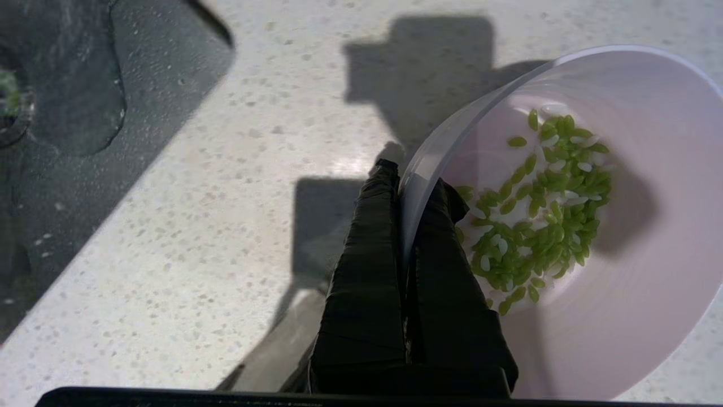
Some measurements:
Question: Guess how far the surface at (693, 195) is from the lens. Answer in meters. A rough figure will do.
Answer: 0.14

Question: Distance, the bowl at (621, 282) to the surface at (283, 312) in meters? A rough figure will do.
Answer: 0.15

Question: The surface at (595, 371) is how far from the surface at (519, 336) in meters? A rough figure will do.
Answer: 0.03

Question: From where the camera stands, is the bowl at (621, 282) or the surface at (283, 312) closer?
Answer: bowl at (621, 282)

